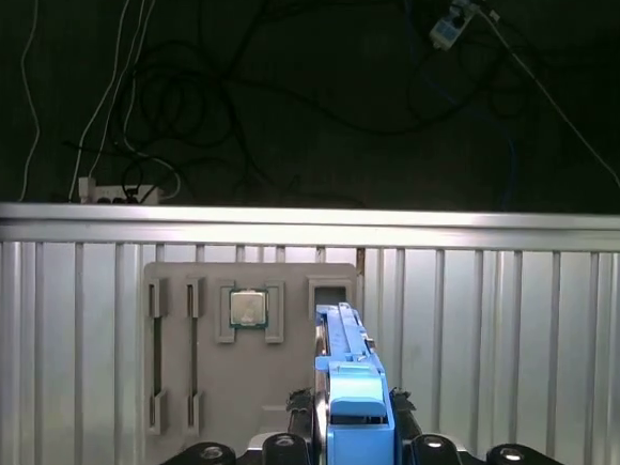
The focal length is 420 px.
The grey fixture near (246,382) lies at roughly 41.1 centimetres from the camera.
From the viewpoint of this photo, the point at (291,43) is 124.9 centimetres away.
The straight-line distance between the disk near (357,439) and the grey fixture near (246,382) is 30.7 centimetres.
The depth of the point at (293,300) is 41.0 centimetres.
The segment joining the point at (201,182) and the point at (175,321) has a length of 89.4 centimetres.
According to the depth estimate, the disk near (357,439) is 12.6 centimetres from the camera.
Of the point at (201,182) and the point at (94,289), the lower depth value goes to the point at (94,289).
